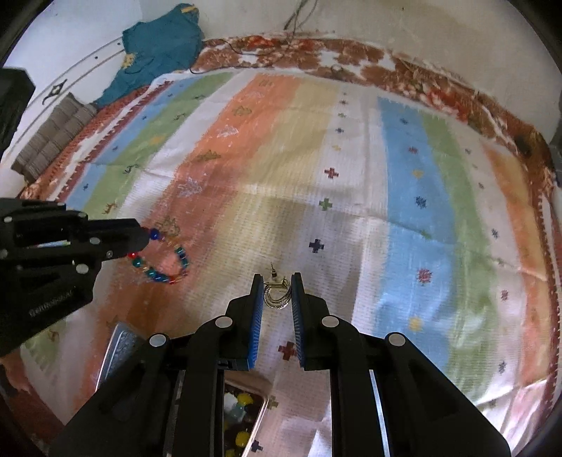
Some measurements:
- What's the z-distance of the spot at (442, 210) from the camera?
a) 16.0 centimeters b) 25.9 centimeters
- b
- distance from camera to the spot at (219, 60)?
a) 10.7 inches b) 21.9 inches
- b
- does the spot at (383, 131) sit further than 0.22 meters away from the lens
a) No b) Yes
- b
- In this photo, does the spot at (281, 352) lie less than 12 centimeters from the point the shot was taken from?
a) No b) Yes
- a
